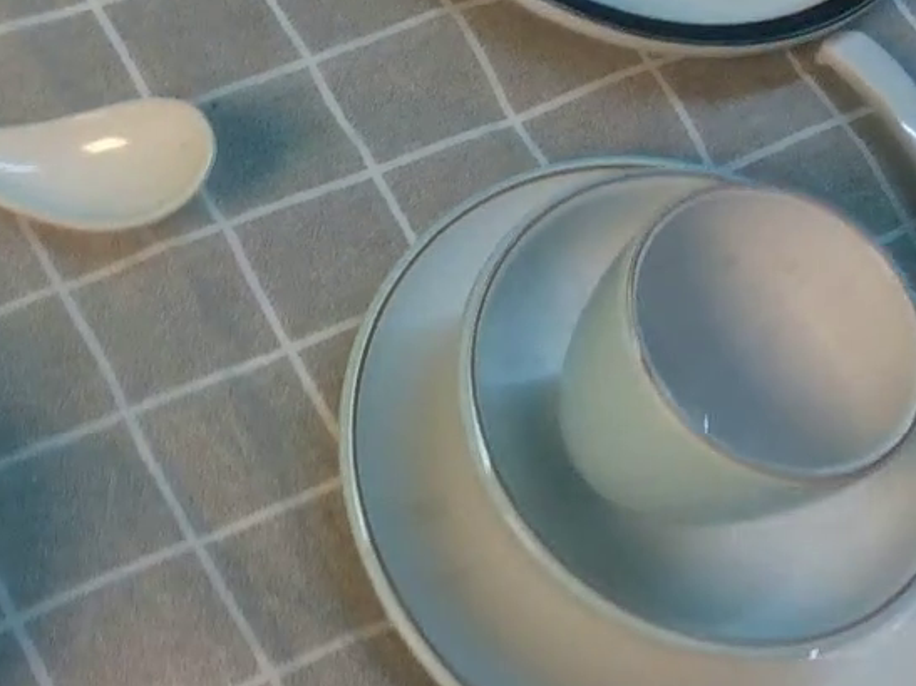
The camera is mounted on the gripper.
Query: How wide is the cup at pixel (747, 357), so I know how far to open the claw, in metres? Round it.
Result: 0.08 metres.
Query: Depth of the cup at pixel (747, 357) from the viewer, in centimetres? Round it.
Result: 34 centimetres.
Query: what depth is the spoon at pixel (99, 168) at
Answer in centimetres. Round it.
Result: 39 centimetres.
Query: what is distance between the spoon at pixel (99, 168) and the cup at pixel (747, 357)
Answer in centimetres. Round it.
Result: 17 centimetres.
